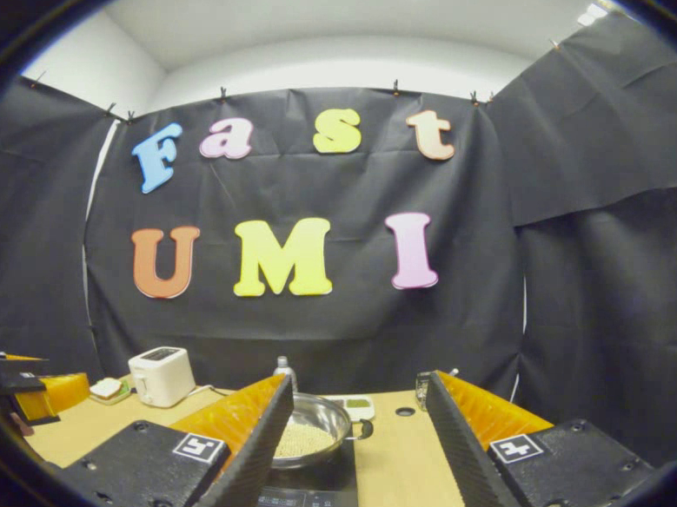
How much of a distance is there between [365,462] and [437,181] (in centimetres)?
105.2

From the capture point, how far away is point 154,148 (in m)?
1.017

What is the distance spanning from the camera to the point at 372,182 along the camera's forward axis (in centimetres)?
104.5

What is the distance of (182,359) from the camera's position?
0.735 m

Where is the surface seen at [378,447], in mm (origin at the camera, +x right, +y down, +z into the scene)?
(77, 466, 453)

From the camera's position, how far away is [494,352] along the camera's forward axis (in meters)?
0.864

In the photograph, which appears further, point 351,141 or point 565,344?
point 351,141

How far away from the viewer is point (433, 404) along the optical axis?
11.7 cm

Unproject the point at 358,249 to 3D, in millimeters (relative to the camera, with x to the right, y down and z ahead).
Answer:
(71, -16, 995)

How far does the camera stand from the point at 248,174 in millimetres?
1054

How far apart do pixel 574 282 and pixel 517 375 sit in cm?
50.3

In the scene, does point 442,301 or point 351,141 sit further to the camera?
point 351,141

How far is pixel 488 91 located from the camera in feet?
3.799

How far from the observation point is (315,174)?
42.00 inches

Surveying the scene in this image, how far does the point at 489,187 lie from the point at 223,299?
1133 millimetres

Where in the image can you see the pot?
(312, 431)

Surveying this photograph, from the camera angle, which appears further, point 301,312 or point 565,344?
point 301,312

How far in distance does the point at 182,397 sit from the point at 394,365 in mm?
739
